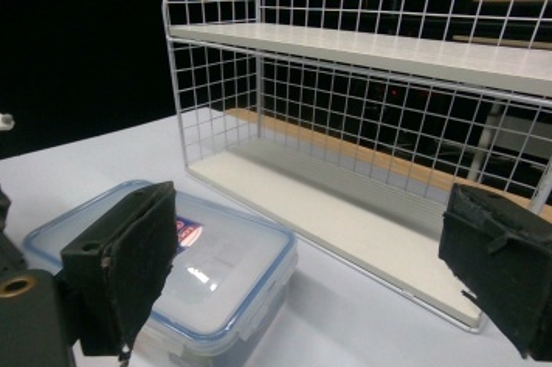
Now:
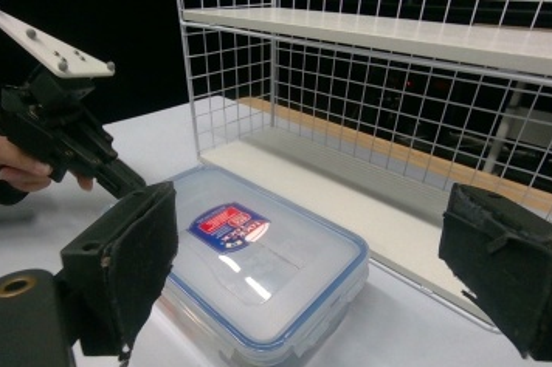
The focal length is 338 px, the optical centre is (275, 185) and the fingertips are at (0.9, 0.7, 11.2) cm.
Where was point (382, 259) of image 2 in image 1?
[363, 264]
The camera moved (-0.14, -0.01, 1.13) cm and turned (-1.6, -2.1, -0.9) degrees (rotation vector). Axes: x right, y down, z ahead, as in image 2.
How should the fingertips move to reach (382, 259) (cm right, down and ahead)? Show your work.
Match in image 1: (363, 264)
Lens distortion: small
With the camera's turn undone = (363, 264) rotated by (1.6, 2.1, 0.9) degrees = (375, 256)
Parallax in x = 375 − 382 = -7 px, too small to triangulate
Estimated depth ≈ 31.4 cm
Right of the camera = (x − centre x) × depth / focal length = (382 − 275) × 31.4 / 338 = 9.9 cm
Down from the camera = (y − centre y) × depth / focal length = (259 − 185) × 31.4 / 338 = 6.9 cm
Offset = (right, down, depth) − fingertips = (9.9, 6.9, 31.4) − (0.9, 0.7, 11.2) = (9.0, 6.2, 20.2) cm
Between the fingers? no
